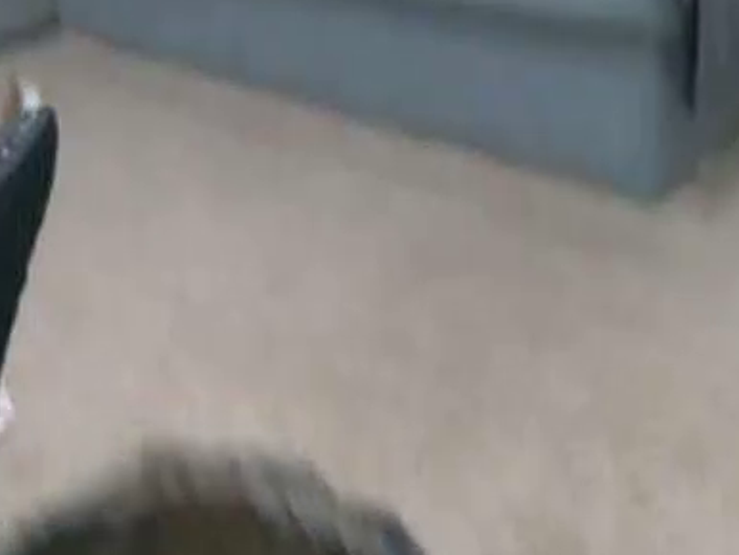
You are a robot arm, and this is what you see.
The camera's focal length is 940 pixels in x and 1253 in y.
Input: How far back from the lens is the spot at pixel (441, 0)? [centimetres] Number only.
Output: 126.6
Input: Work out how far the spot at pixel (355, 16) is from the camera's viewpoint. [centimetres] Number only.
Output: 138.7
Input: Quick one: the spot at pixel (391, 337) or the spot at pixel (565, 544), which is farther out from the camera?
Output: spot at pixel (391, 337)
